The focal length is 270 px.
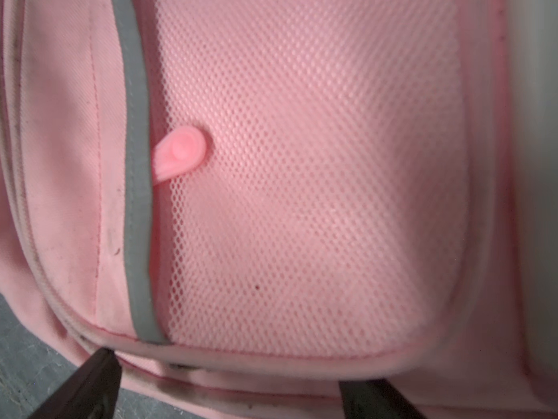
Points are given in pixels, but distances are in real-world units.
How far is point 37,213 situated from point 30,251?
15mm

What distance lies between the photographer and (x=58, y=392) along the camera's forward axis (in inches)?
2.48

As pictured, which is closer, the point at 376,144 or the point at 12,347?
the point at 376,144

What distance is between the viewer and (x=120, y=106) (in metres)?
0.08

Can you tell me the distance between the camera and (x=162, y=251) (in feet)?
0.26

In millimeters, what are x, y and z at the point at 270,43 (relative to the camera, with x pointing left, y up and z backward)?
(3, 42, -72)

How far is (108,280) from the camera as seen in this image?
0.09 m

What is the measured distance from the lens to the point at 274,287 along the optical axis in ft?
0.25

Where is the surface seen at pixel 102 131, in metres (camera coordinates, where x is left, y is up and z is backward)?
(0.061, 0.026, -0.084)

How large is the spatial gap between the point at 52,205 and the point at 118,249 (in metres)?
0.04

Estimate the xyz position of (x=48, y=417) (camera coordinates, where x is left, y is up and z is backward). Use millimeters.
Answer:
(55, -47, -56)

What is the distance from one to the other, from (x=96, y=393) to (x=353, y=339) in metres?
0.07

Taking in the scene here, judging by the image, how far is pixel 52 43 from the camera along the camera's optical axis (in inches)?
3.43

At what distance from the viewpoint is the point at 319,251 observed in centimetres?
7.5

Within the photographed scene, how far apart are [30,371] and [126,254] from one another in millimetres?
182

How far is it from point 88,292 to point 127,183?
0.04 metres

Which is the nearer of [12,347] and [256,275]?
[256,275]

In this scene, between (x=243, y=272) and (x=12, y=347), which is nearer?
(x=243, y=272)

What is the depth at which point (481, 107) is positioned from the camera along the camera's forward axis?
7.2 cm

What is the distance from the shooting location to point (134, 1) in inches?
2.96
